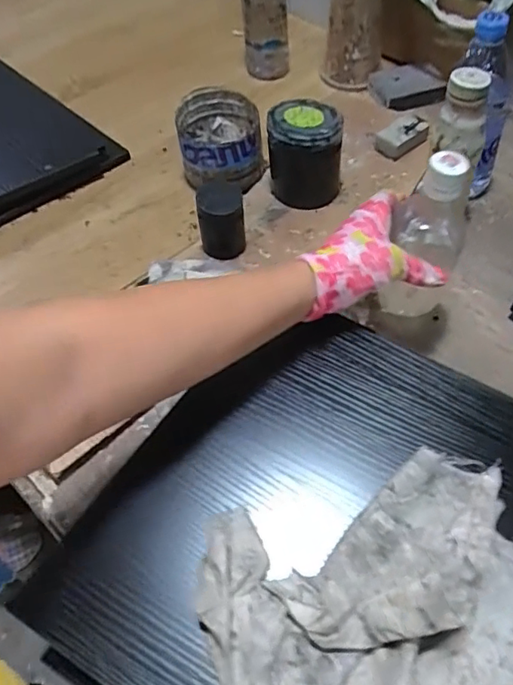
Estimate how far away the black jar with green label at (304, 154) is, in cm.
63.7
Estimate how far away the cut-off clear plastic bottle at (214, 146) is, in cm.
66.5
